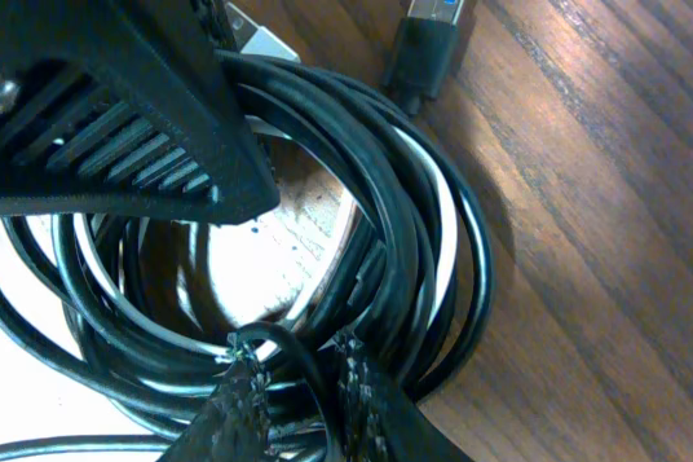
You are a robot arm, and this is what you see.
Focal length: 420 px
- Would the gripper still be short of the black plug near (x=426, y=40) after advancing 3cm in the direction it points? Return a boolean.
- True
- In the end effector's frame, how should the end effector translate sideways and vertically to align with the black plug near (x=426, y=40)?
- You'd move 3.3cm to the right and 7.1cm up.
